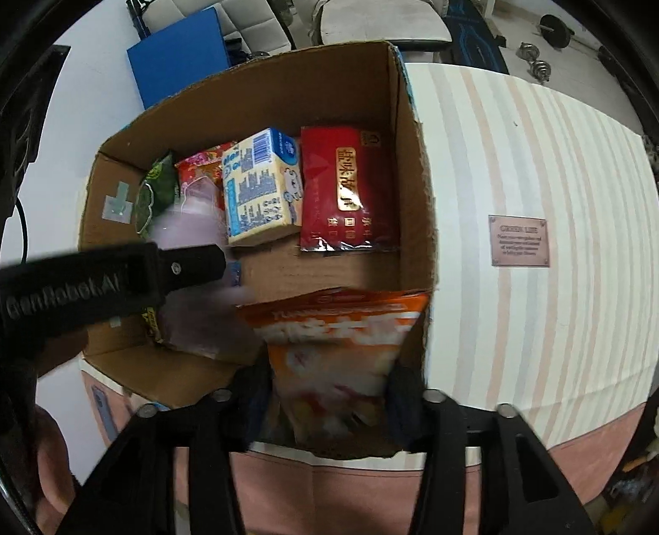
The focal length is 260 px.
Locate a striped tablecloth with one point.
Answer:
(536,165)

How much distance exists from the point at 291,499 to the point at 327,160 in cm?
39.5

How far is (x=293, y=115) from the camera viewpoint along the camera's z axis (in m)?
0.199

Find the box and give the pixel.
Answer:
(411, 173)

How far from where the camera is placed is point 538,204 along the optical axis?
187mm

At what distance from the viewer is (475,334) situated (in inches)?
7.85

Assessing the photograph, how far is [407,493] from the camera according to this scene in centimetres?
20.1

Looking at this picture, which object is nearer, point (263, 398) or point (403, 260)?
point (263, 398)

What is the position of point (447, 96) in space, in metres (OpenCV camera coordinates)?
(0.125, -0.185, 0.209)

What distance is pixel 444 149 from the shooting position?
0.688 feet

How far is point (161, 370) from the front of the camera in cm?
18.9

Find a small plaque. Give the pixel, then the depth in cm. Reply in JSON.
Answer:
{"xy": [520, 242], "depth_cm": 19.2}

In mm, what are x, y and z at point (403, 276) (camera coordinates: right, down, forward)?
(56, 6, 190)

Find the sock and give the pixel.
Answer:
[190, 227]

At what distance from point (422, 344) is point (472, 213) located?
15.5cm

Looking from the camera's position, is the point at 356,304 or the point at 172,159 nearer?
the point at 356,304

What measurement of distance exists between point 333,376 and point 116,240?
0.305 metres

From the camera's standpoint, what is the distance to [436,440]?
0.052m

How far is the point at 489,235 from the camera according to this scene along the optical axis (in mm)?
200

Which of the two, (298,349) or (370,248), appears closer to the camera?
(298,349)

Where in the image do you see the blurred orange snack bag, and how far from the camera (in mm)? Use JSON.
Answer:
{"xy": [336, 344], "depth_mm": 88}

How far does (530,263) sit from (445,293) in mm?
96
